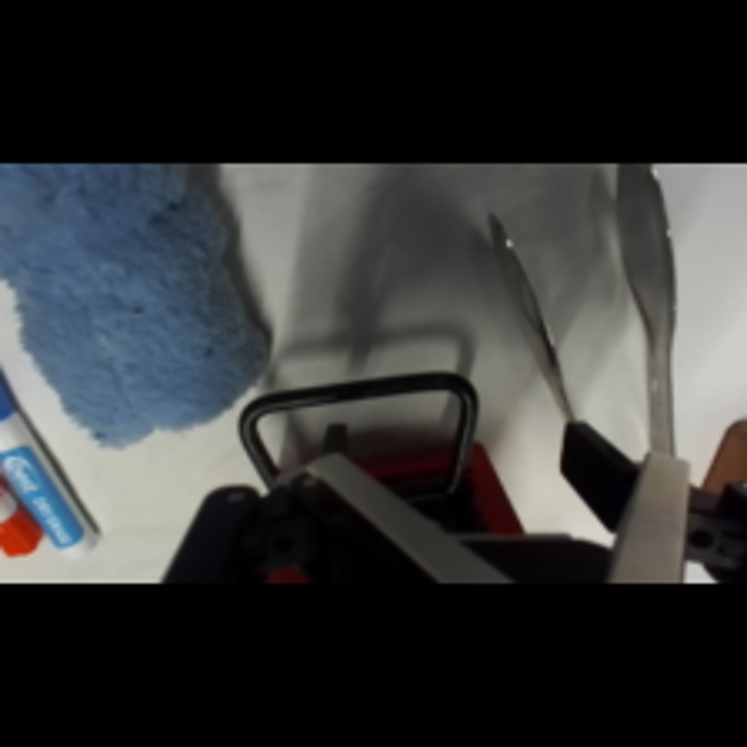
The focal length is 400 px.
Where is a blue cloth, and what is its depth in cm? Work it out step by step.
Pixel: (131, 308)
Endpoints: (23, 320), (222, 253)
Apparent span = √((222 - 23)² + (320 - 253)²) = 210 px
Real span ≈ 6.8 cm
Depth = focal length · real span / apparent span = 400 · 6.8 / 210 = 13.0 cm
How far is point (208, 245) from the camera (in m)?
0.138
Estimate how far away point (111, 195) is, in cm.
11.0
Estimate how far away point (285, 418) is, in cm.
21.0
